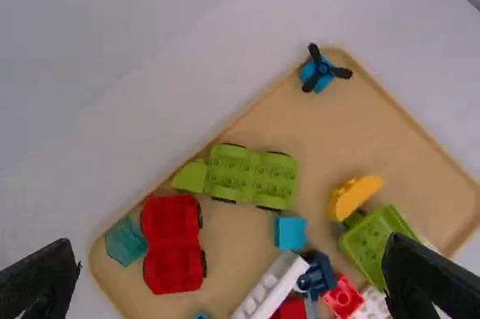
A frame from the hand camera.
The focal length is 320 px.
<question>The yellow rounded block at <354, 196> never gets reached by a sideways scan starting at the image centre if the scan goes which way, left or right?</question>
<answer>Left</answer>
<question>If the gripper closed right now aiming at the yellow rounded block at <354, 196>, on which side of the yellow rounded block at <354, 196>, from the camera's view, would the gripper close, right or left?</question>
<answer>Left</answer>
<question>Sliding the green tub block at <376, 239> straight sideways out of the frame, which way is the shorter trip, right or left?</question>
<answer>Right</answer>
